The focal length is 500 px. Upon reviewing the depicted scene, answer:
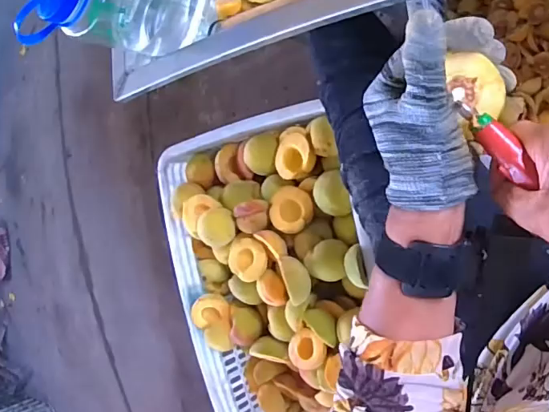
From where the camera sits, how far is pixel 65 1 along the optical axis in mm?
383

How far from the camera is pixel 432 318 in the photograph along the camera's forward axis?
0.999ft

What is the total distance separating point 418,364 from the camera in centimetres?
30.2

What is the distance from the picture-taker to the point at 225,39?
0.488 meters

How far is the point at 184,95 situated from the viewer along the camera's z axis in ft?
3.692

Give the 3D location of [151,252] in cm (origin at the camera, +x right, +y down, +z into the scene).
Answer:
(-32.0, 11.7, 122.9)

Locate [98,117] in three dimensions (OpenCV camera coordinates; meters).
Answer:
(-0.505, -0.226, 1.303)

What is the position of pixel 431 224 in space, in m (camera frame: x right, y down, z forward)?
(0.093, 0.011, 0.283)

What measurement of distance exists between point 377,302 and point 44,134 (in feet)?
4.751

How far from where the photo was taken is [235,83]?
3.367ft

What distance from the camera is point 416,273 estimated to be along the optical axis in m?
0.291

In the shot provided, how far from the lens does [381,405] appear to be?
0.986 ft

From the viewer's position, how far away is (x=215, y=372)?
78.6 cm
